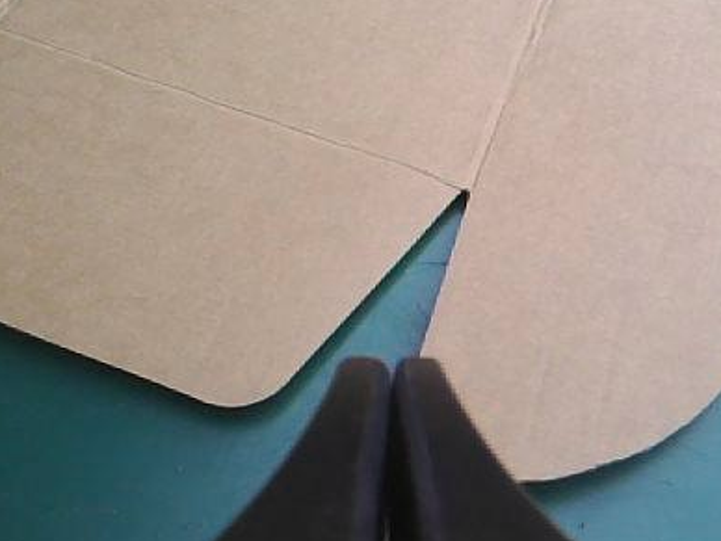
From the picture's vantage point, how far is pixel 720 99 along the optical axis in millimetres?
322

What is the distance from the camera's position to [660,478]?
25.9 centimetres

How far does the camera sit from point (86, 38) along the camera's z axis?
0.325 metres

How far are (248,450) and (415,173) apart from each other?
10.4 centimetres

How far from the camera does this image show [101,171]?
0.981ft

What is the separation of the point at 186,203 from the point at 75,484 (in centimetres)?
9.0

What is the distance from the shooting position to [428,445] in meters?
0.097

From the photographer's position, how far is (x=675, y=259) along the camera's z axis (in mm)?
290

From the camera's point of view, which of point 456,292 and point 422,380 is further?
point 456,292

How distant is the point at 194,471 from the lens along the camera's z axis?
0.258 m

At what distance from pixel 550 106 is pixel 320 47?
85 millimetres

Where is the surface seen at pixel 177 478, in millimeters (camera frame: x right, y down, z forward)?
(-49, 56, 257)

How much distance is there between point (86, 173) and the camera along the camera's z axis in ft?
0.979

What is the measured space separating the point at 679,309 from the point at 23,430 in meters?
0.194

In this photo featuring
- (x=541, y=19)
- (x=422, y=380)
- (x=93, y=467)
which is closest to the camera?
(x=422, y=380)

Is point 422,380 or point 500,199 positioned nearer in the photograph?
point 422,380

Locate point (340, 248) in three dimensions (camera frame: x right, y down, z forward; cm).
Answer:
(-0.6, -0.7, 28.9)

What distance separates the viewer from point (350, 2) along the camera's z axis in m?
0.338

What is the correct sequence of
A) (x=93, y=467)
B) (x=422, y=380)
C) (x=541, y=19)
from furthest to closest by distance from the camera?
(x=541, y=19) > (x=93, y=467) > (x=422, y=380)

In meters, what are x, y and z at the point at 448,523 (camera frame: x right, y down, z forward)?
(0.008, 0.022, 0.083)

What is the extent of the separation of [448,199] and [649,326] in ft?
0.240

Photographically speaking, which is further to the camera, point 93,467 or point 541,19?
point 541,19
